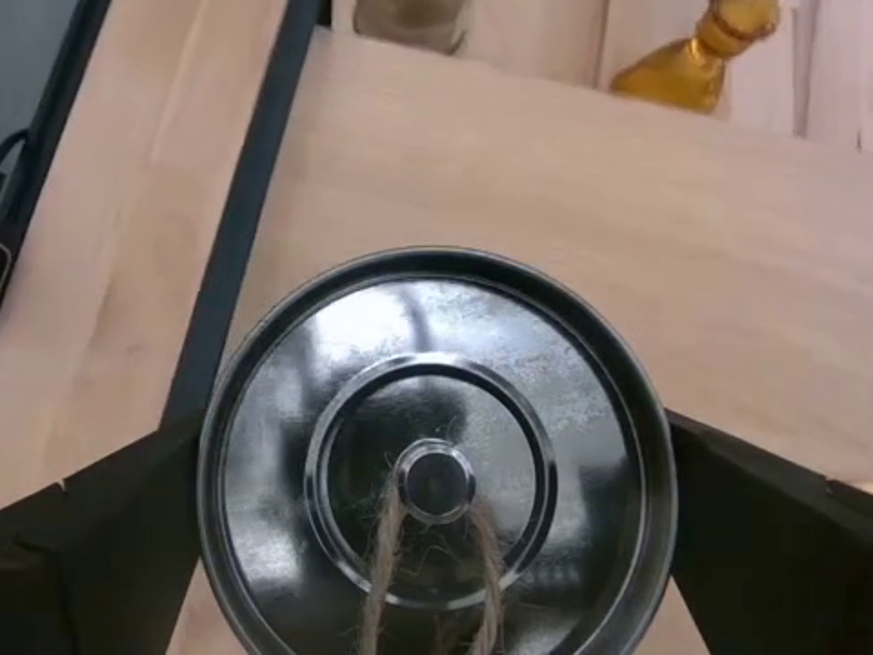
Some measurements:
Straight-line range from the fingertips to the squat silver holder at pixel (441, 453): 0.018m.
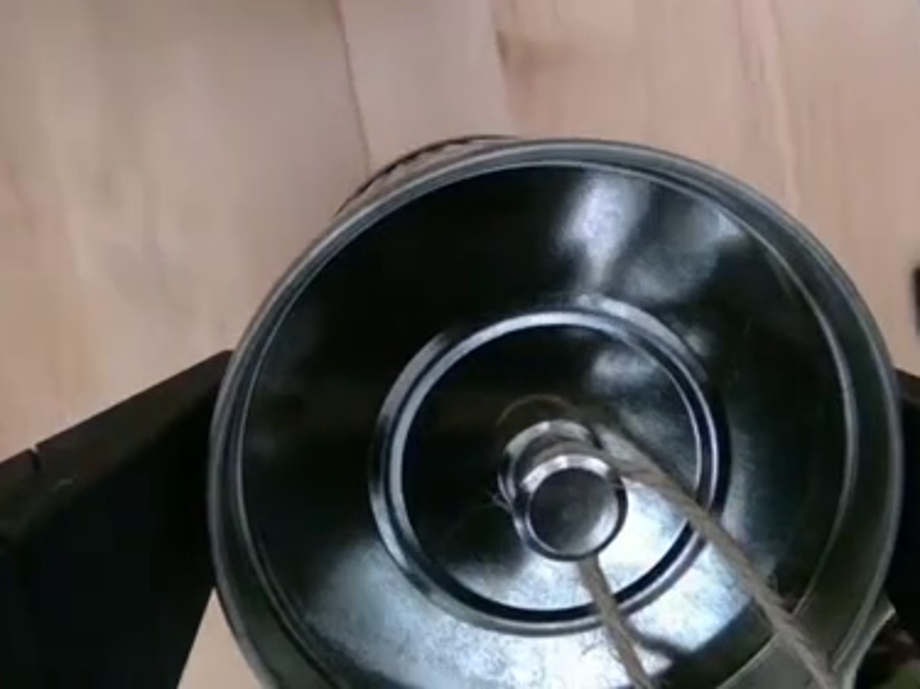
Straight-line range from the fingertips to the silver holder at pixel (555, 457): 0.029m.
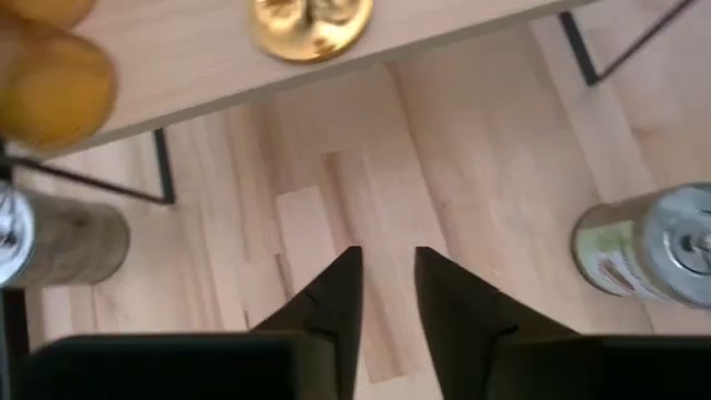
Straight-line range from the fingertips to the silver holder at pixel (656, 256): 0.201m.
